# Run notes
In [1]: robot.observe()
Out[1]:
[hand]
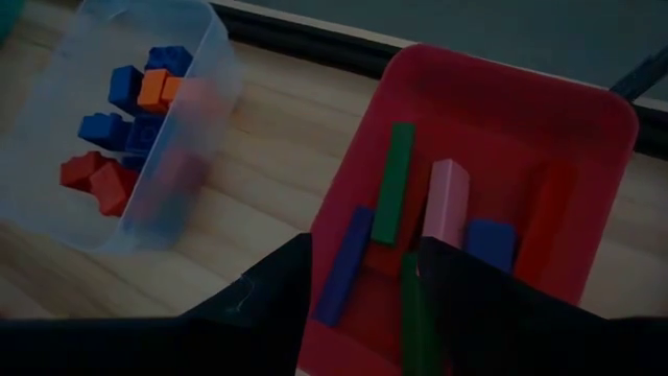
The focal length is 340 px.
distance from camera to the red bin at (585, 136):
18.8 centimetres.
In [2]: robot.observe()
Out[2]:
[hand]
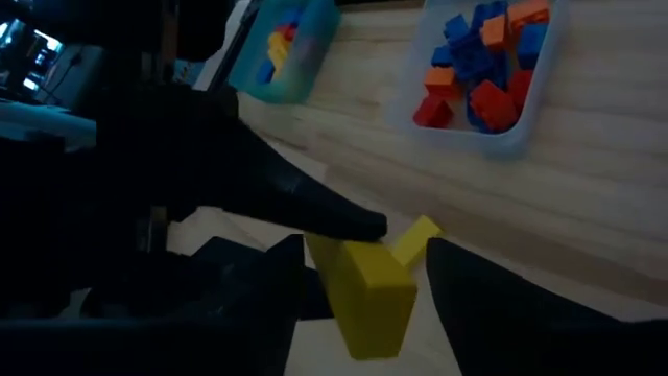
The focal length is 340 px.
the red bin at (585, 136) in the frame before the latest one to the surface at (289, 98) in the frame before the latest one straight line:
20.5 centimetres.
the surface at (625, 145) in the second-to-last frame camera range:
16.4 centimetres.
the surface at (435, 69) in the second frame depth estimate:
35.7 centimetres.
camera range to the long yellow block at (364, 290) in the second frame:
9.2 centimetres.
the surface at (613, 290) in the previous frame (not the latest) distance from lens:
19.6 centimetres.
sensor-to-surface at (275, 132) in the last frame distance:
53.7 centimetres.
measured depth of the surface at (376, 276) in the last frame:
9.5 centimetres.
